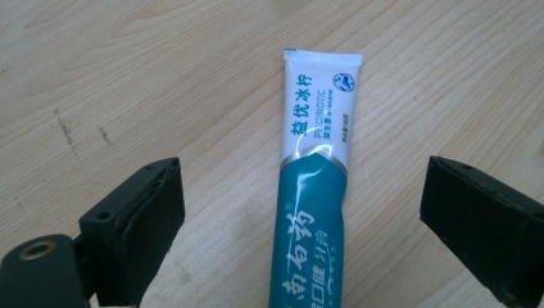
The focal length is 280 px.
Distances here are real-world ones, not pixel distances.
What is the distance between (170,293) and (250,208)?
6.0 centimetres

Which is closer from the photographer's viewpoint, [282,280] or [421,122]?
[282,280]

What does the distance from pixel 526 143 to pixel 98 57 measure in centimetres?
26.7

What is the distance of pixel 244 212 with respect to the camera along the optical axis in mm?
151

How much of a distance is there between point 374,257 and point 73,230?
165 millimetres

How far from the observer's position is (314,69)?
0.157 meters

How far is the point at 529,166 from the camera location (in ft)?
0.470

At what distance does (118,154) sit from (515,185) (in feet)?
0.722

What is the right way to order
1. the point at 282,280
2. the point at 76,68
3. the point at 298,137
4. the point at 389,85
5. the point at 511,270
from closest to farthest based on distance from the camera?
the point at 511,270
the point at 282,280
the point at 298,137
the point at 389,85
the point at 76,68

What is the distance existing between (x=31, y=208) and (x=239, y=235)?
0.127 meters

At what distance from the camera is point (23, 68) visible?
0.194 metres

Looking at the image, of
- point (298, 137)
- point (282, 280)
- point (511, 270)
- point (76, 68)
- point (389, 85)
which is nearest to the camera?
point (511, 270)

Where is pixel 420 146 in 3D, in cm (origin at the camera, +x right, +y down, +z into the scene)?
(8.2, -0.4, 15.2)

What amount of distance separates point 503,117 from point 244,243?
0.157 metres

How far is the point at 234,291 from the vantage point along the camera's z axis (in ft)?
0.458

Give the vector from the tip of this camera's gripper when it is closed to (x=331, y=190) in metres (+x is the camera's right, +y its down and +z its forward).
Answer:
(0.018, 0.011, 0.019)

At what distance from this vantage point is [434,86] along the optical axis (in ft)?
0.527

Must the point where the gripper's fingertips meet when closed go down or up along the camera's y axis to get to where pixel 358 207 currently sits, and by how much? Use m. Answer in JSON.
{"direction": "down", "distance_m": 0.022}

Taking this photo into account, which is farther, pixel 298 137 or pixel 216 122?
pixel 216 122

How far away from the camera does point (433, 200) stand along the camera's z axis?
8.9cm

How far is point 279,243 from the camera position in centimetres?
12.4

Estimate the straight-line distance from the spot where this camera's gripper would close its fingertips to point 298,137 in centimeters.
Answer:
3.1

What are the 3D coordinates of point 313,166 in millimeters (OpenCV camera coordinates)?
(21, 6, 134)

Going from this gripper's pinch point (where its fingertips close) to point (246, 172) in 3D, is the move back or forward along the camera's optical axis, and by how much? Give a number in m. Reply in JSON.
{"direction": "forward", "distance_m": 0.044}

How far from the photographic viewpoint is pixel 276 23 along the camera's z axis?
184 millimetres

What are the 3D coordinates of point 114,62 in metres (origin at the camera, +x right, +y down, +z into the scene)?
(-0.106, -0.062, 0.188)

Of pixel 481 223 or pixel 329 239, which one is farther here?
pixel 329 239
